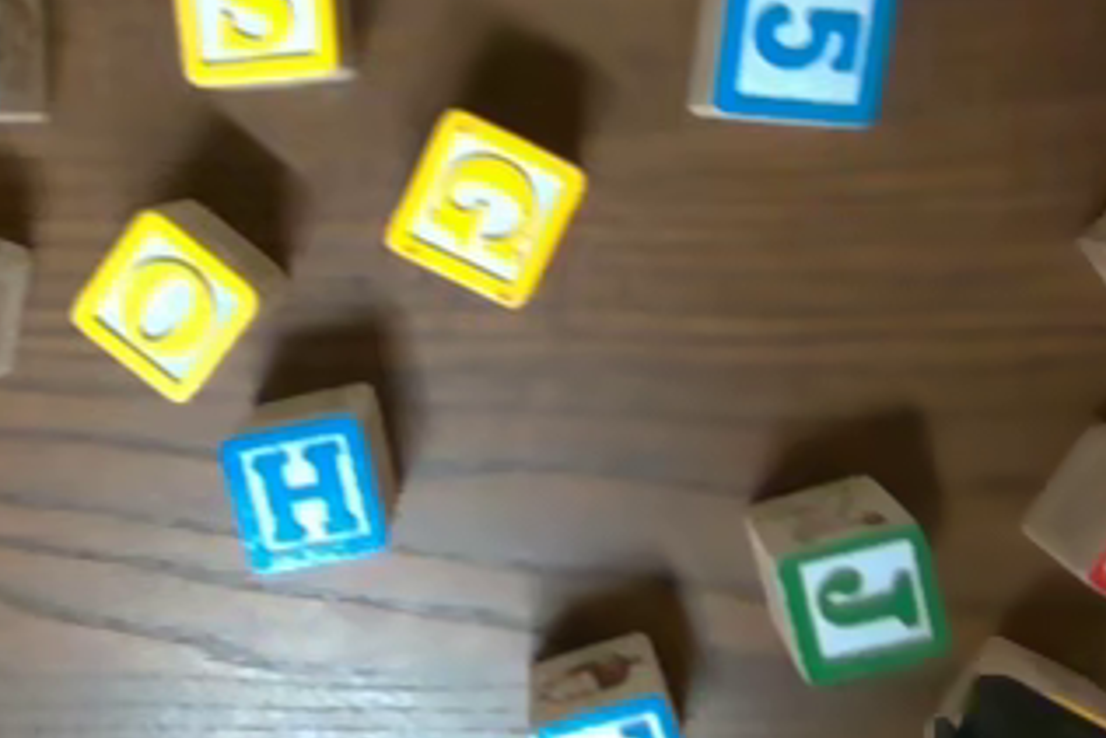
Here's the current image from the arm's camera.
- How far should the jaws open to grab the yellow cube at (x=495, y=194) (mm)?
- approximately 31 millimetres
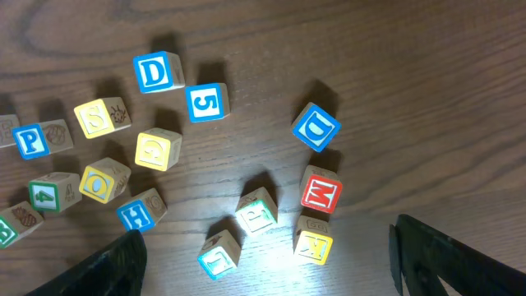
- How far should the jaws open to grab the block at (x=316, y=127) (mm)?
- approximately 33 millimetres
